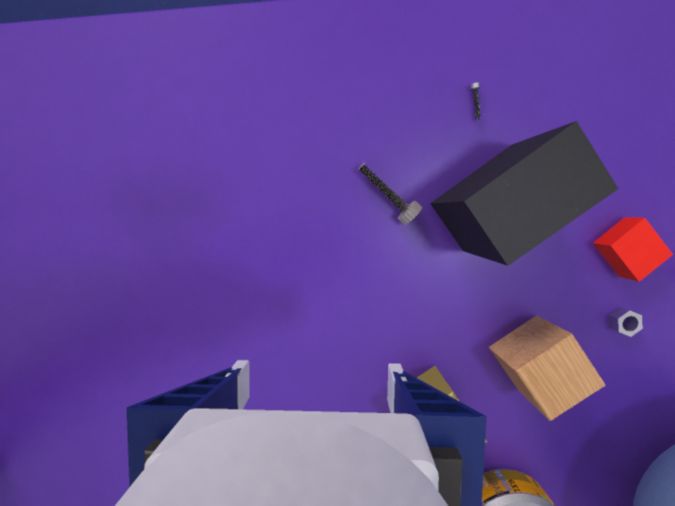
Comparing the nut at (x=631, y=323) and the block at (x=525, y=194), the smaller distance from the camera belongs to the block.
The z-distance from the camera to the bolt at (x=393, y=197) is 275 millimeters.
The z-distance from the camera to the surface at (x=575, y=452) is 315 millimeters.
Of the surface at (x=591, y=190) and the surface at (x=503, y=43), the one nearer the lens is the surface at (x=591, y=190).
